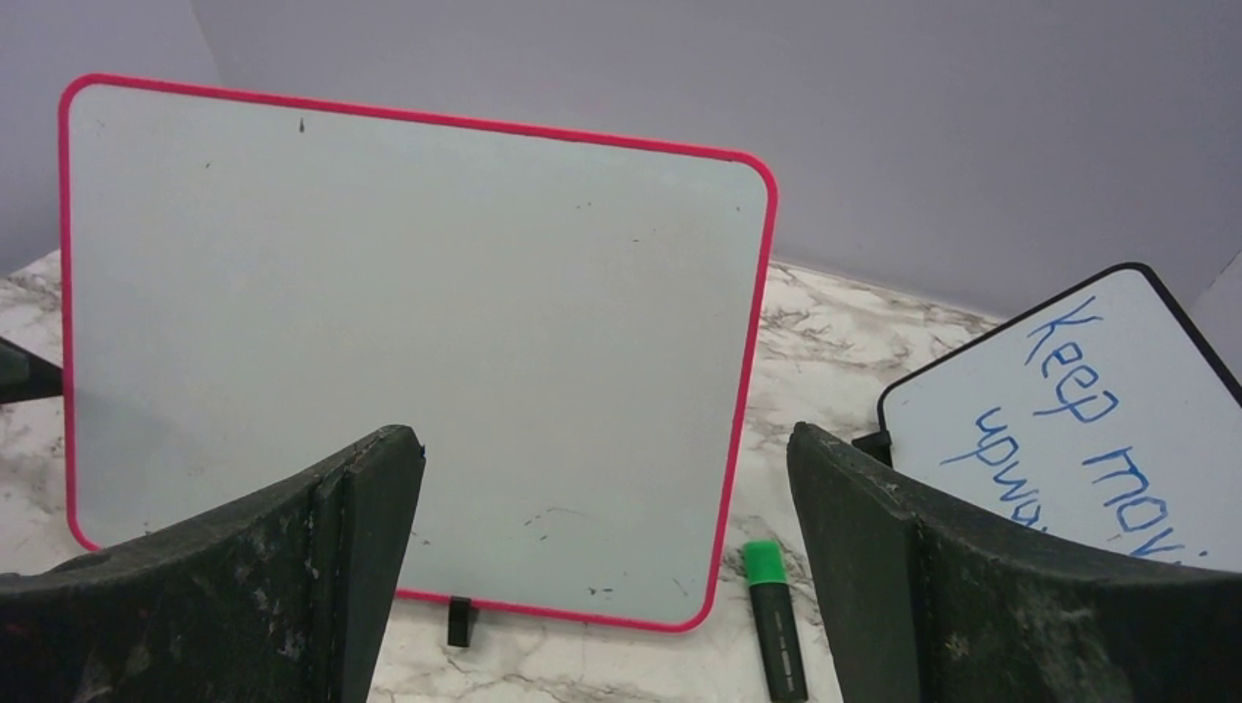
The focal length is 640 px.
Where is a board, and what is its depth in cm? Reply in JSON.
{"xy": [350, 270], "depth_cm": 38.0}
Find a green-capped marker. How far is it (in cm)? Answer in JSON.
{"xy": [760, 552], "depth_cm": 44.6}
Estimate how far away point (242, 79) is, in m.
0.861
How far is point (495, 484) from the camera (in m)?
0.389
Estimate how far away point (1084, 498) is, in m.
0.367
